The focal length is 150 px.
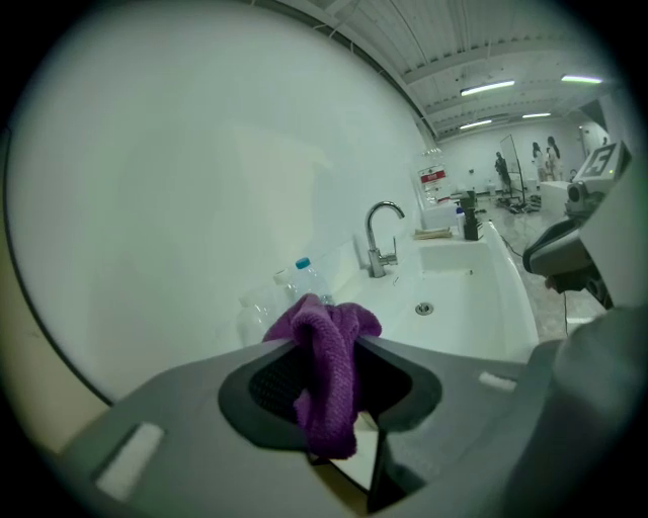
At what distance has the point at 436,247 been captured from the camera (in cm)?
64.0

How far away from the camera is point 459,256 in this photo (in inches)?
22.47

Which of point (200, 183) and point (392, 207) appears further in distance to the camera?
point (392, 207)

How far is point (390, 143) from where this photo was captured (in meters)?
0.912

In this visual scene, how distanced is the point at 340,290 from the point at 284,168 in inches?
16.51

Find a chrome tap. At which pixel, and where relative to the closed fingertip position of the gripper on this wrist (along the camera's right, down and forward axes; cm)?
(377, 264), offset (18.3, -3.3, 43.8)

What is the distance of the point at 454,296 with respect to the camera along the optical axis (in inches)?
18.62

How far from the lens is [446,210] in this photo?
1029 mm

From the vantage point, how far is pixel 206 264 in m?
0.263

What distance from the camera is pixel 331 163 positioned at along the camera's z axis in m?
0.504

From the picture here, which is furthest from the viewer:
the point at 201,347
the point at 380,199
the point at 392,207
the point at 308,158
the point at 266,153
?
the point at 380,199

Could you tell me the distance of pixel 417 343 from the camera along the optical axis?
38.7 centimetres

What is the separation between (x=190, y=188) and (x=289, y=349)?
359 mm

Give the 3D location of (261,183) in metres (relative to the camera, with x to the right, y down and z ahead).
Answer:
(-0.158, -0.188, 0.342)

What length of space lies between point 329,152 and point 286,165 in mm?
216

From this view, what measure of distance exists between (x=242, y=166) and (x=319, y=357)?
41.1cm

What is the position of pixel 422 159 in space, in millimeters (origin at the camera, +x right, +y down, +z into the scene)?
(812, -836, 1015)

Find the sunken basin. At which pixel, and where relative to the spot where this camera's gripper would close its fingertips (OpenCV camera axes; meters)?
(456, 289), offset (0.512, 0.069, 0.384)

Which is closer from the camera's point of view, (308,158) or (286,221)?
(286,221)
